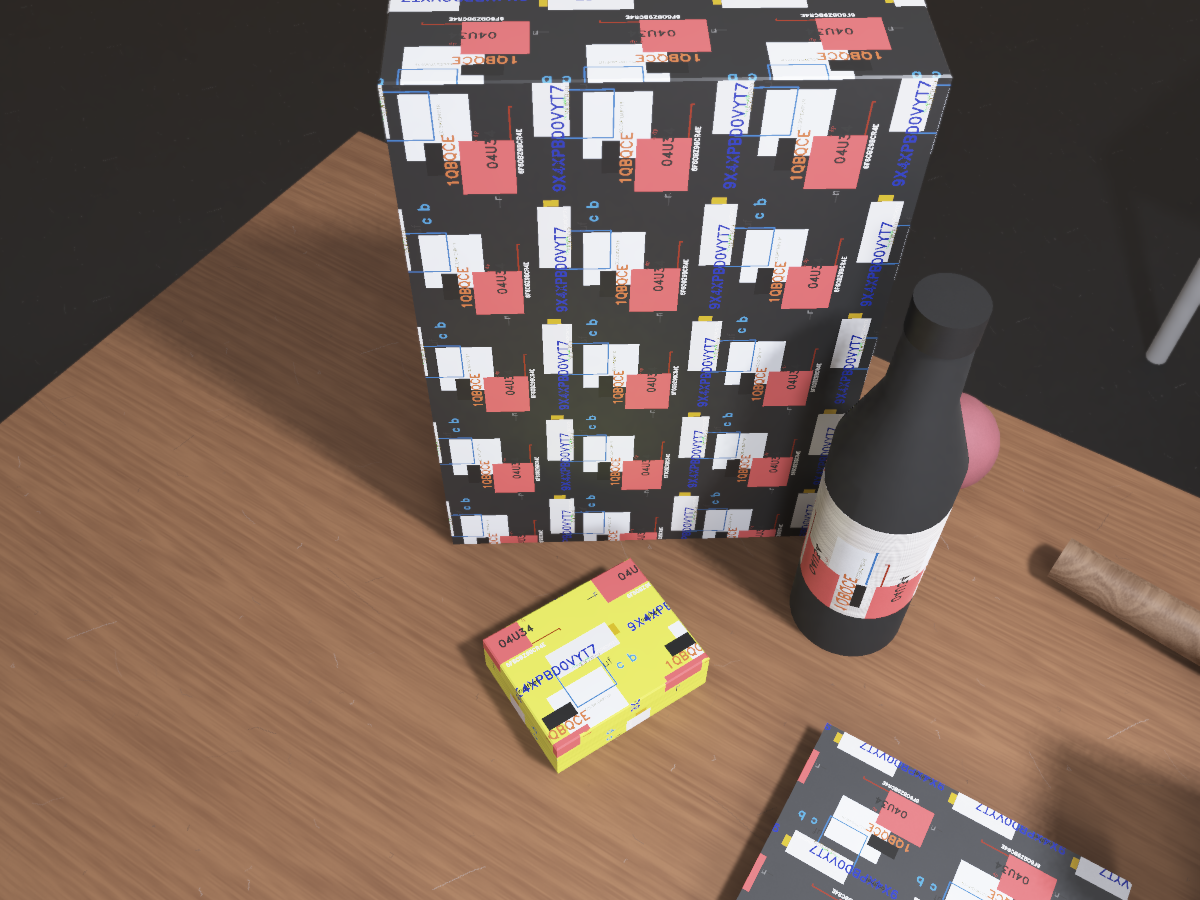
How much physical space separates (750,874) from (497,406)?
244 millimetres

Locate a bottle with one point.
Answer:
(891, 477)

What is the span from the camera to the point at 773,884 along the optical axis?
20.51 inches

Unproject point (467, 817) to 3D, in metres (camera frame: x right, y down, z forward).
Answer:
(-0.063, 0.175, 0.553)

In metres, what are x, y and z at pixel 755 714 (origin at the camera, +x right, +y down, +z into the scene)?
(0.079, 0.134, 0.587)

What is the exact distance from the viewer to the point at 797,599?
607 millimetres

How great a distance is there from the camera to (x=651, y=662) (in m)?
0.57

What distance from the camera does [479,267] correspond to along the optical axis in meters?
0.48

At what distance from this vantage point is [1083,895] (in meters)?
0.52

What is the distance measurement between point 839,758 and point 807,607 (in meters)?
0.08

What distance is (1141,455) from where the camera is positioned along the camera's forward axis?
5.065 ft

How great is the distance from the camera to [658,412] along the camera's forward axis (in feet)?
1.84

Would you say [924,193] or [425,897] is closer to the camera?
[425,897]

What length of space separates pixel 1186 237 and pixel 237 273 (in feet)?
5.12

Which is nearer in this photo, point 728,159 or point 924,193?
point 728,159

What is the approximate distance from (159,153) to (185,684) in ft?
5.03

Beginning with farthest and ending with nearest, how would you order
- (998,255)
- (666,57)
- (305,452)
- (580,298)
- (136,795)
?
(998,255)
(305,452)
(136,795)
(580,298)
(666,57)

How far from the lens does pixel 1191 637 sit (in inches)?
23.30
